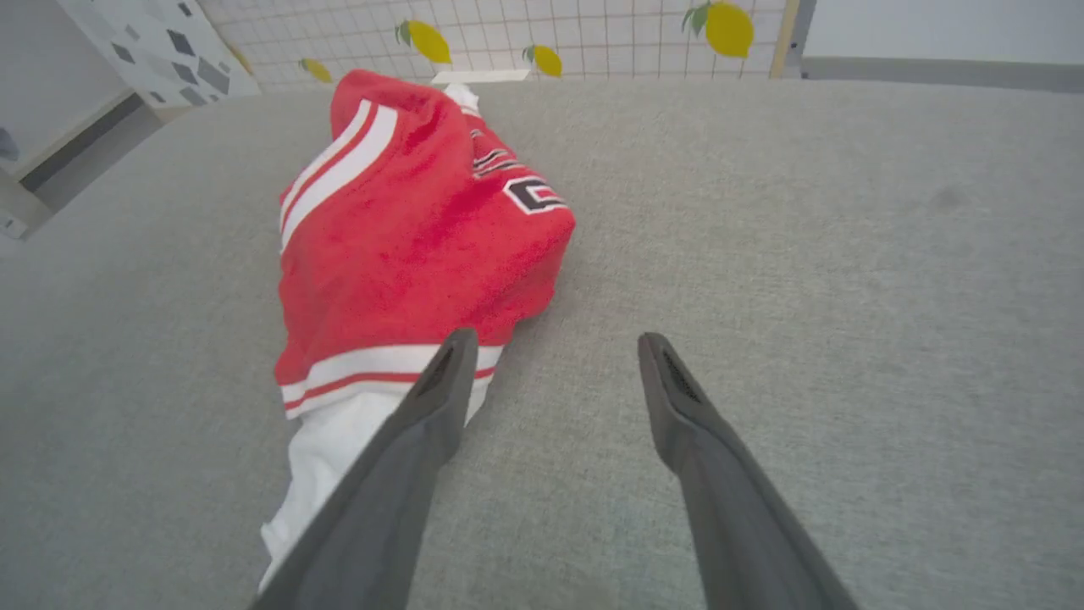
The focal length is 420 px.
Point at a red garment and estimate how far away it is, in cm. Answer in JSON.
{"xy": [427, 227], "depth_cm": 17.6}
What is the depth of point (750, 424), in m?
0.163
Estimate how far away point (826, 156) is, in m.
0.248
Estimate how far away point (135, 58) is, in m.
1.151
